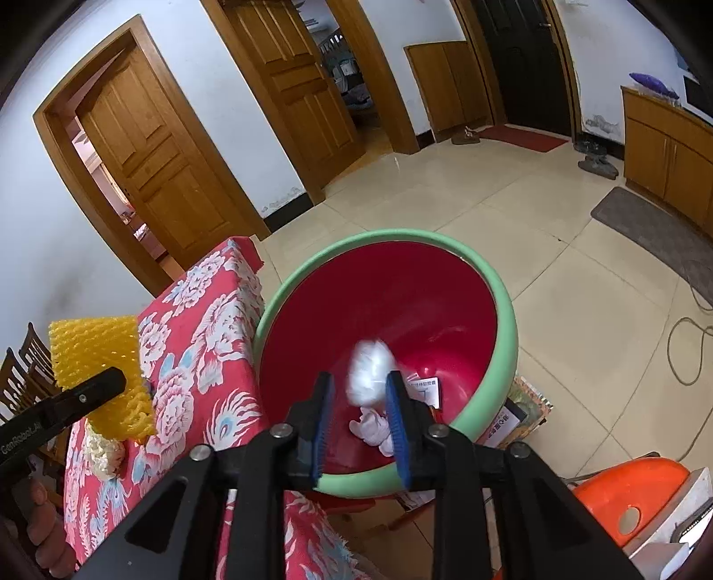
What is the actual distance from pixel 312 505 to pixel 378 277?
0.787 feet

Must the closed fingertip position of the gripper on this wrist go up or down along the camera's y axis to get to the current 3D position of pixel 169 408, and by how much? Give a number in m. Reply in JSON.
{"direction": "down", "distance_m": 0.058}

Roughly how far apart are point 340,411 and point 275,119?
1.737 m

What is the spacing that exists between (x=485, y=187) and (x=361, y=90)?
3175mm

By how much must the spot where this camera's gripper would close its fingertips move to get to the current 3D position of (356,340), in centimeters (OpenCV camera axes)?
(-0.2, 0.4, 24.0)

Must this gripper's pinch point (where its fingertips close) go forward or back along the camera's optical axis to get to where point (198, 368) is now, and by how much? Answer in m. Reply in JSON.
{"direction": "forward", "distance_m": 0.100}

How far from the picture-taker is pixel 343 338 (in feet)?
1.176

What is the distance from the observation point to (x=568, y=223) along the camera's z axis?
857 mm

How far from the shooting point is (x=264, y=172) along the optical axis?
1538mm

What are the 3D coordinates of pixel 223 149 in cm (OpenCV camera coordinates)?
(-82.6, -98.5, 132.1)

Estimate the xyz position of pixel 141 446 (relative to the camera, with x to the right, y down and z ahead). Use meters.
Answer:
(-0.219, 0.138, 0.186)

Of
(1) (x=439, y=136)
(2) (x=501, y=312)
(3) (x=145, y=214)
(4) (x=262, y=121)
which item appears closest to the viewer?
(2) (x=501, y=312)

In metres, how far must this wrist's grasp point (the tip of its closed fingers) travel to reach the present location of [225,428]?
0.116

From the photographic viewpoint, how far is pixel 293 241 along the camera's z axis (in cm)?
158.3

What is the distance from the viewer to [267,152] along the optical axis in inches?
57.65

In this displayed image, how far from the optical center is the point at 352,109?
292.7cm

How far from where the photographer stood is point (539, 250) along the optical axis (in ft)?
2.752

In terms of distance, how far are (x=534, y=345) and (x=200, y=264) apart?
0.819 metres

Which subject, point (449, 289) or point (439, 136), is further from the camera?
point (439, 136)

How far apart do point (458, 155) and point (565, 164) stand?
76.6 centimetres

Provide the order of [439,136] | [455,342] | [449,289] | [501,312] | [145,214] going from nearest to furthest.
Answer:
[501,312] → [449,289] → [455,342] → [145,214] → [439,136]

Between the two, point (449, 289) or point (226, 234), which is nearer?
point (449, 289)

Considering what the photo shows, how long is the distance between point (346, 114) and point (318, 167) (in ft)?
2.229

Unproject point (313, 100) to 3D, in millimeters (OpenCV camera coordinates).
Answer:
(-351, -1689, 1707)

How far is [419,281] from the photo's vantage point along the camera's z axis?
29.4cm

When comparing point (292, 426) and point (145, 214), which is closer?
point (292, 426)

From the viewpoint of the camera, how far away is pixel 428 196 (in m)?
1.356
